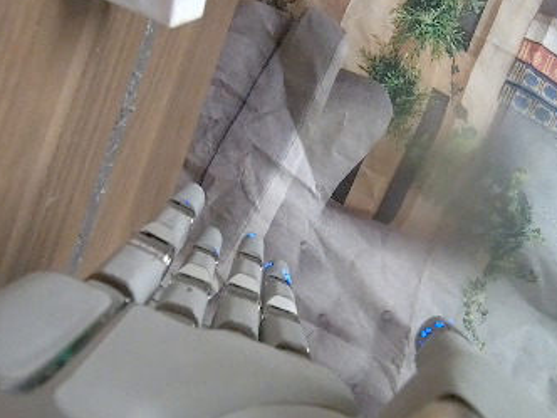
How much distance separates the camera from the surface at column 500, row 326? Around 59.3 cm.
From this vantage point, how far off is the surface at column 74, row 99? Around 21.3 cm.
Checking: how far is the surface at column 361, row 267 from my camera right now? Around 56.9 cm.
The surface at column 183, row 103 farther than the surface at column 141, row 76 by? Around 14.4 cm.
depth of the surface at column 490, row 99 Around 57.7 cm.
How far from the camera would you say the surface at column 26, row 125 is? Around 17.8 cm.
